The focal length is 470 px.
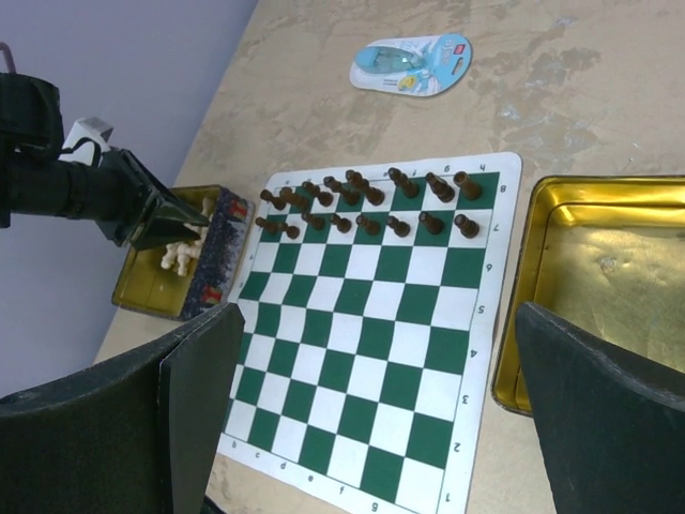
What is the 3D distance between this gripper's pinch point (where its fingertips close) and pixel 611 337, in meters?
0.244

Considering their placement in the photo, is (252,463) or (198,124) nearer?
(252,463)

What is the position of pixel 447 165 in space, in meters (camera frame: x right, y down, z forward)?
(0.104, -0.090, 0.451)

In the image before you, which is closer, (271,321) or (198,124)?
(271,321)

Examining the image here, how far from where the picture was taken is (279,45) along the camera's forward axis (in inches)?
28.41

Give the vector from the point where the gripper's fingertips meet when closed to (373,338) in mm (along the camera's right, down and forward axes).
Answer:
(18, 59, 287)

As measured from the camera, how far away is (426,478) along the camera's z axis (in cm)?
36.1

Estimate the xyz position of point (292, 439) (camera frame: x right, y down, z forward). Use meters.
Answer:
(-0.048, 0.178, 0.454)

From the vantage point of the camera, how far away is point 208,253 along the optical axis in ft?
1.850

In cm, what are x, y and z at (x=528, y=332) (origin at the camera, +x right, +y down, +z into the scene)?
(5.4, 2.2, 13.2)

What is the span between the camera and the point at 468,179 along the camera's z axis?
0.399 meters

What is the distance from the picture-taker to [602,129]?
0.369m

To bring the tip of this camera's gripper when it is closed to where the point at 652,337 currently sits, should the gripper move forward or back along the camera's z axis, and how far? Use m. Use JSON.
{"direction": "forward", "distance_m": 0.146}

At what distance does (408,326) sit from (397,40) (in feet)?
1.150

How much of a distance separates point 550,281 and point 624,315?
0.057 metres

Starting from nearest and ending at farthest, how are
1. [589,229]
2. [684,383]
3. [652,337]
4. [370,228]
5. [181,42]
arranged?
1. [684,383]
2. [652,337]
3. [589,229]
4. [370,228]
5. [181,42]

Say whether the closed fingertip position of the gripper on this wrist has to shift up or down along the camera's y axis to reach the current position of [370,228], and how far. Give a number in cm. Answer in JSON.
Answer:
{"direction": "up", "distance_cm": 4.6}

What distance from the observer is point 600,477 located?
0.285 ft

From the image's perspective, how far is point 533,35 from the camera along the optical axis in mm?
444

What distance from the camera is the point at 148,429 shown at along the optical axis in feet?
0.305

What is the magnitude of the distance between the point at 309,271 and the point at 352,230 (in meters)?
0.066

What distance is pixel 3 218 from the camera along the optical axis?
0.432 metres

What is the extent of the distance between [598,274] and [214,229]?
1.378 ft

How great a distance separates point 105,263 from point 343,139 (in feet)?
1.448

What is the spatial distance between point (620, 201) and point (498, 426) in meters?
0.190

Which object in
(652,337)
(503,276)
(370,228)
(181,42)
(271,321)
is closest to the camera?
(652,337)

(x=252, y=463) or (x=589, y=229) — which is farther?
(x=252, y=463)
